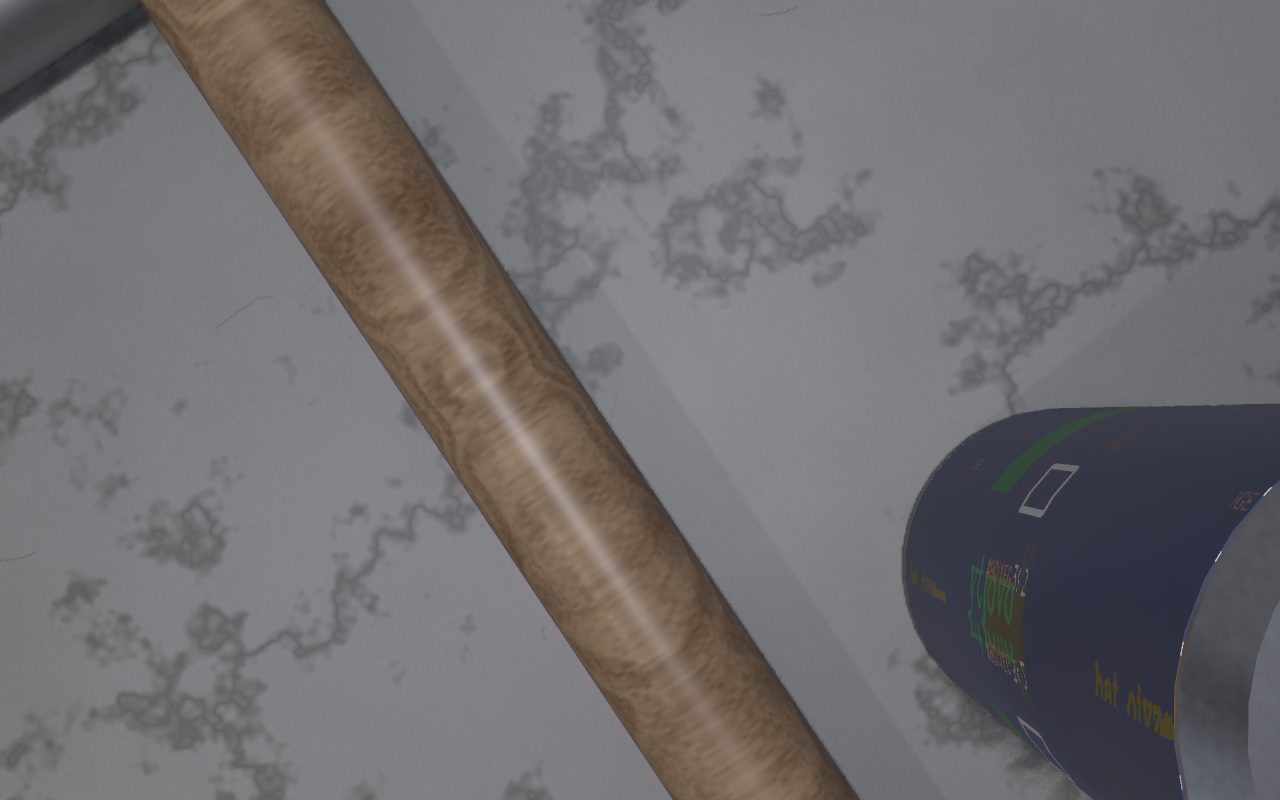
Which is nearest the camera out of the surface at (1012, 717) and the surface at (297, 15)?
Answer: the surface at (1012, 717)
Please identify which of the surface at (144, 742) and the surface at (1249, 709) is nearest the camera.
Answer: the surface at (1249, 709)
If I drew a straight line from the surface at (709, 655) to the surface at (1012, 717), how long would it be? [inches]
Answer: 2.1 inches
